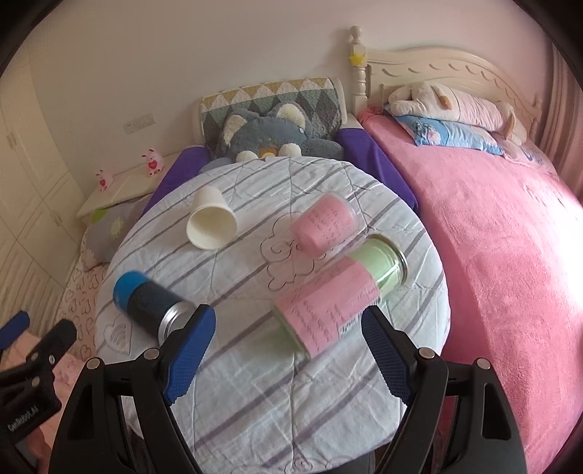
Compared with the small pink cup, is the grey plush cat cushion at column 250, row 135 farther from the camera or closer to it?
farther

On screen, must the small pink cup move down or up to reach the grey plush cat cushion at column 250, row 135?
up

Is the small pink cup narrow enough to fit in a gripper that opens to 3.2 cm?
No.

